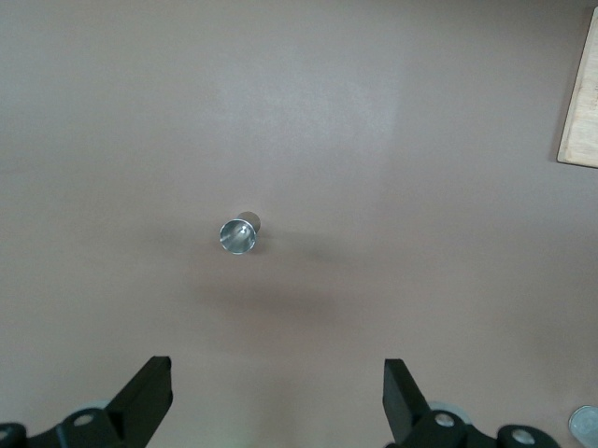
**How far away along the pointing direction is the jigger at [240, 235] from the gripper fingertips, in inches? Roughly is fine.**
Still 13 inches.

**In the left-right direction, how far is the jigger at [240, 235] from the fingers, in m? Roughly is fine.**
Probably 0.07 metres left.

